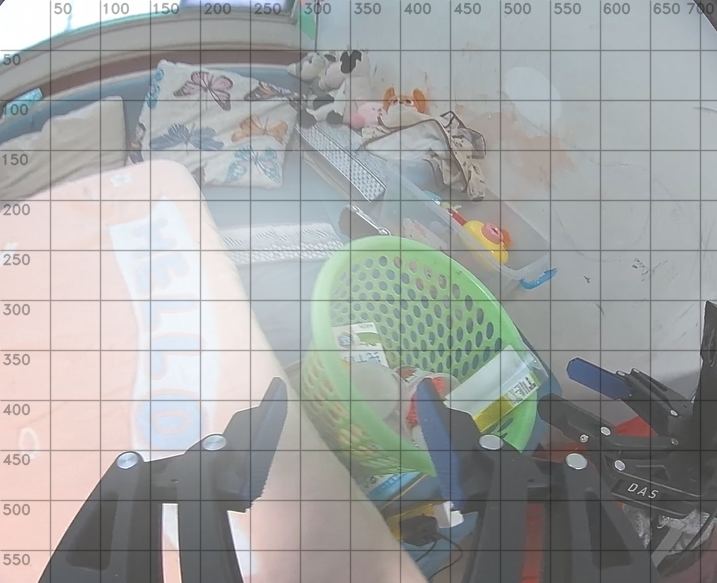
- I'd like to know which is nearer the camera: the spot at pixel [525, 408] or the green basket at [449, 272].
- The spot at pixel [525, 408].
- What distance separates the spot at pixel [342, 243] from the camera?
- Approx. 831 millimetres.
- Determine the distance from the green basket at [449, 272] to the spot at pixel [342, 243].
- Approx. 483 millimetres.
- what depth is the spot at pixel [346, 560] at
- Approx. 146 millimetres.
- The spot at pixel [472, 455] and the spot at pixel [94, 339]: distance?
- Approx. 284 millimetres.
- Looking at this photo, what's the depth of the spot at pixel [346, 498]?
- Approx. 179 millimetres.
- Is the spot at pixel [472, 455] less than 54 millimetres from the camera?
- No.
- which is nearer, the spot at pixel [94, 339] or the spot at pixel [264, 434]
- The spot at pixel [264, 434].
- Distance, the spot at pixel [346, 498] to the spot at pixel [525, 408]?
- Approx. 194 millimetres.
